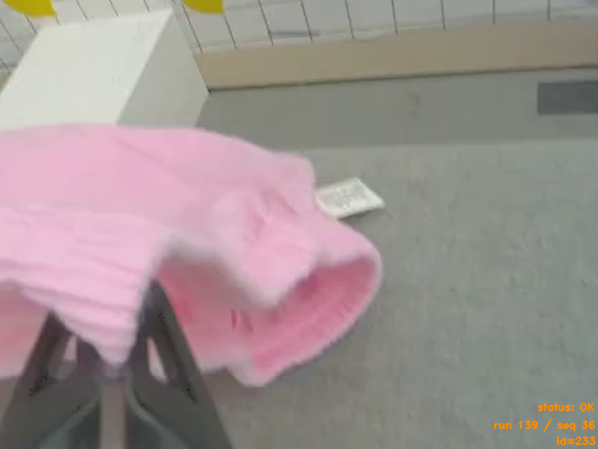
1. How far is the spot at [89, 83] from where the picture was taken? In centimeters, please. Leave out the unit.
74.0
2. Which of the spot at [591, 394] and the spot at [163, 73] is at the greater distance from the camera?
spot at [163, 73]
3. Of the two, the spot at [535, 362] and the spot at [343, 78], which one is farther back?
spot at [343, 78]
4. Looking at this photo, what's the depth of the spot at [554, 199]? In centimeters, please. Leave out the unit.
28.3
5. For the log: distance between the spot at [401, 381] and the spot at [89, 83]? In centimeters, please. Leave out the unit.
59.7
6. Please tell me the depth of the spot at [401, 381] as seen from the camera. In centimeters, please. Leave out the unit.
24.7
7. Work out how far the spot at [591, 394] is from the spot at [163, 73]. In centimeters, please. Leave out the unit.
63.0
